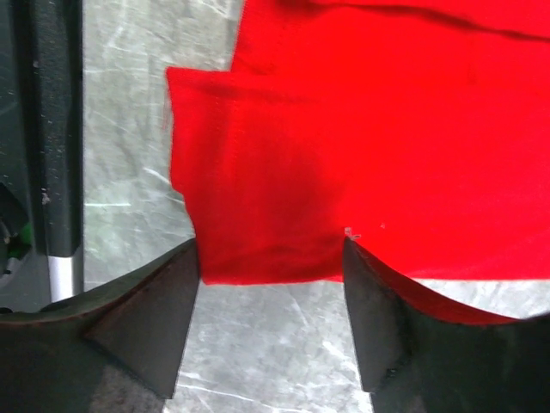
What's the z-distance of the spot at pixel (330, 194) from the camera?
roughly 14.1 cm
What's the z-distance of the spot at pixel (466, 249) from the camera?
roughly 17.2 cm
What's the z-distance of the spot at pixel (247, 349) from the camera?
roughly 20.8 cm
